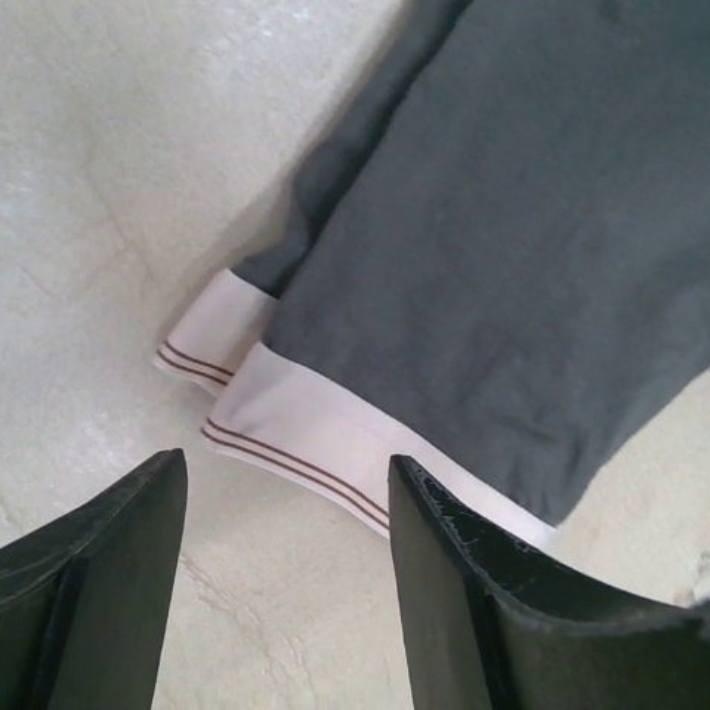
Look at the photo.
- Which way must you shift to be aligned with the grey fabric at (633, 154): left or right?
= right
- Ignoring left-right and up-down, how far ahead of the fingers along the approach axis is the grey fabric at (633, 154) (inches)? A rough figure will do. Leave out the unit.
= 4
